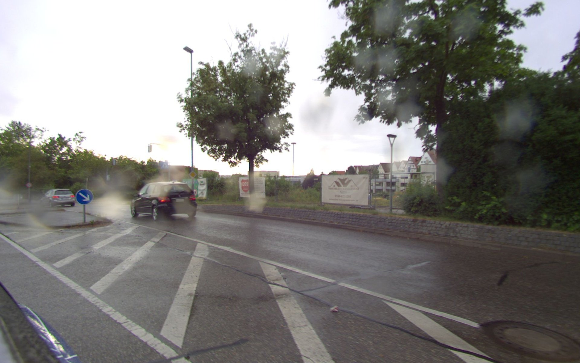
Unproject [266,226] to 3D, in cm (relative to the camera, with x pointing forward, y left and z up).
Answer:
(1017, 63, -150)

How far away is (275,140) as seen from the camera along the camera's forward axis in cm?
1414

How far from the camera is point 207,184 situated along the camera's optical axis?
25.3 meters

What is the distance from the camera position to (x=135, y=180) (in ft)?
173

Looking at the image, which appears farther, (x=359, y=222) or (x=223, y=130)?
(x=223, y=130)

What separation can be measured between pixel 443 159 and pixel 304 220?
16.5ft

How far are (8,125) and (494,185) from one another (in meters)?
92.3

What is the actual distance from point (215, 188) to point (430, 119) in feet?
68.0

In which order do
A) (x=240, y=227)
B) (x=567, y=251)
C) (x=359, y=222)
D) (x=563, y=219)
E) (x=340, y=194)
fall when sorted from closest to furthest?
(x=567, y=251)
(x=563, y=219)
(x=359, y=222)
(x=240, y=227)
(x=340, y=194)

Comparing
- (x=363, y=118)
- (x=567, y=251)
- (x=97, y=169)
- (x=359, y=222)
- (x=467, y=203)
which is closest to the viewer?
(x=567, y=251)

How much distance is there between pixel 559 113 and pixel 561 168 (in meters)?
1.22

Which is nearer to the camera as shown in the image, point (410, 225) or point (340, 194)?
point (410, 225)

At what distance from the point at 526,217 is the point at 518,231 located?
0.69m

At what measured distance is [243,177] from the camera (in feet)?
89.6

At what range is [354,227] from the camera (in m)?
8.99

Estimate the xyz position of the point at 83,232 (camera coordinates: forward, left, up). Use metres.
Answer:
(10.06, 6.73, -1.68)

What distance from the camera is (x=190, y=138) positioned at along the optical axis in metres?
15.9

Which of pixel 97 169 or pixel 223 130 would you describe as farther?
pixel 97 169

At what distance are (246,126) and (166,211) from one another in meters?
5.08

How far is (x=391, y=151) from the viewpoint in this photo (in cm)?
1195

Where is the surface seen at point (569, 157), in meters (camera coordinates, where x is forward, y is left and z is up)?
(6.39, -6.02, 0.47)

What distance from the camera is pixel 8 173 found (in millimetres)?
44170

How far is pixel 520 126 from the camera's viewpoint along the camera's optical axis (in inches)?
269
